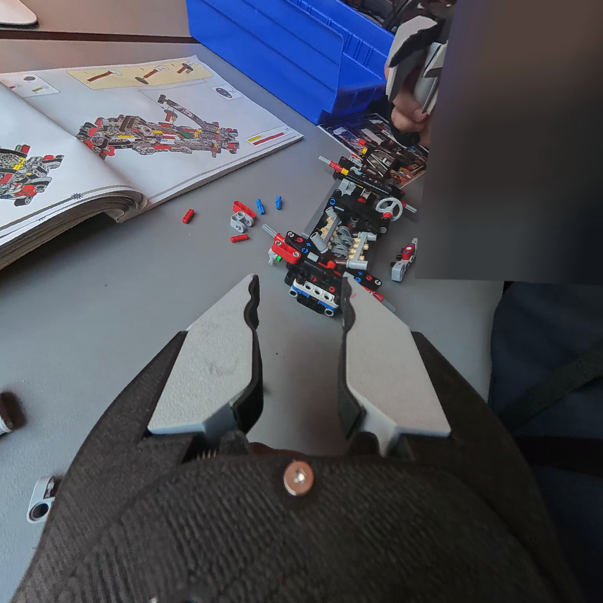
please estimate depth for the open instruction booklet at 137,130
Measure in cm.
About 24.1 cm.
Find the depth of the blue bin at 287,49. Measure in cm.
About 33.9 cm.
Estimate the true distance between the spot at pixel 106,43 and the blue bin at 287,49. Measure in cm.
About 22.5 cm.
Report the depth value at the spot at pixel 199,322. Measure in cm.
About 9.7 cm.
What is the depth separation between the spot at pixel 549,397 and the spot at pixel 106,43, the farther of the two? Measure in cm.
About 14.0 cm.
